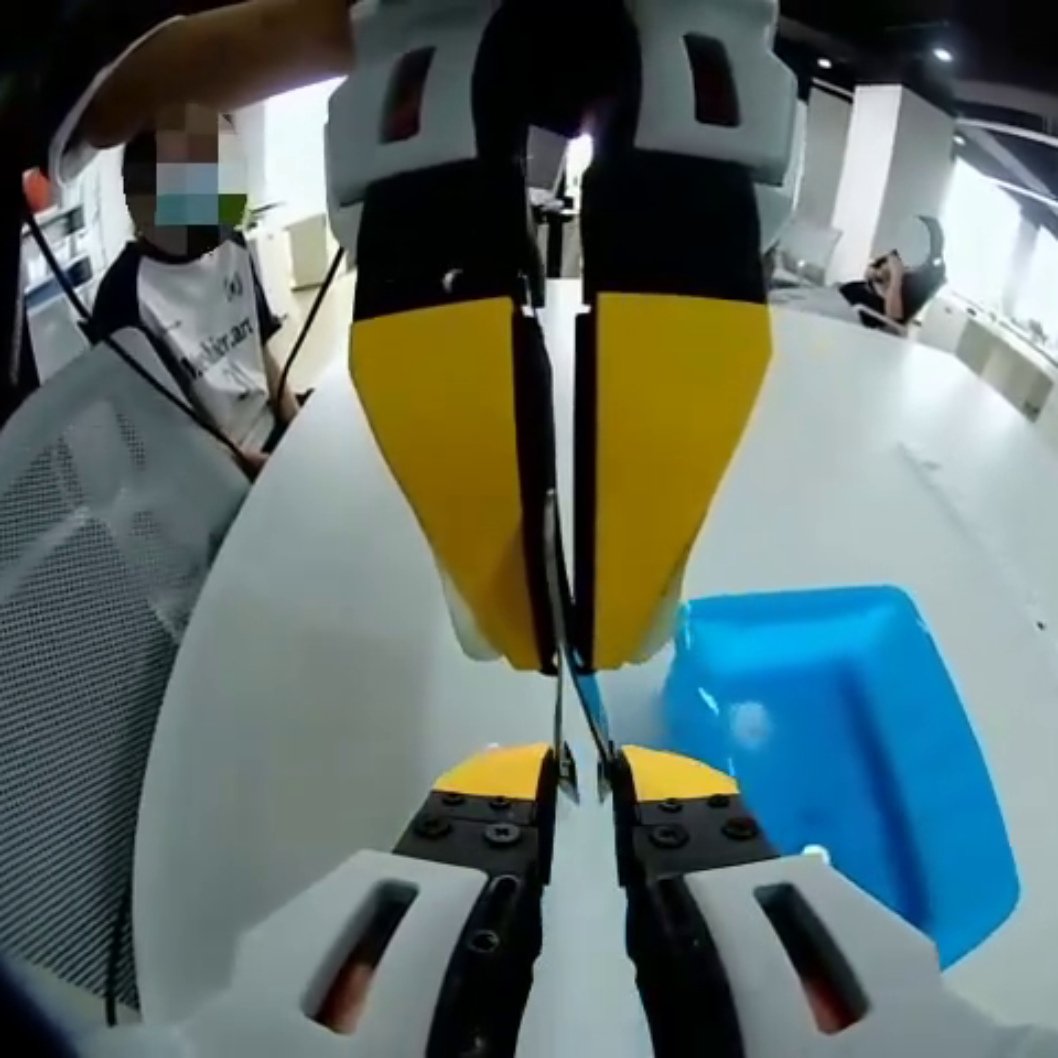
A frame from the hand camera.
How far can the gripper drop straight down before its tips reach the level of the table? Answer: I'd estimate 5.6 cm.
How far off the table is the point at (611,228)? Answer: It's 18.1 cm up.
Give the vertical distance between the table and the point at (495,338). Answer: Its height is 16.8 cm.
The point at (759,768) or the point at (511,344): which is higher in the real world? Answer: The point at (511,344) is higher.
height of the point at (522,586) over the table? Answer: It's 14.3 cm up.
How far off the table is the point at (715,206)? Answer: Its height is 18.5 cm.
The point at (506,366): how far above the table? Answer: Its height is 16.5 cm.
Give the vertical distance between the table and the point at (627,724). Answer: It's 0.0 cm up.
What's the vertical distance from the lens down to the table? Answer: It's 18.8 cm up.
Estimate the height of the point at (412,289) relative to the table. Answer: Its height is 17.3 cm.
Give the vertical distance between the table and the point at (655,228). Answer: Its height is 18.1 cm.
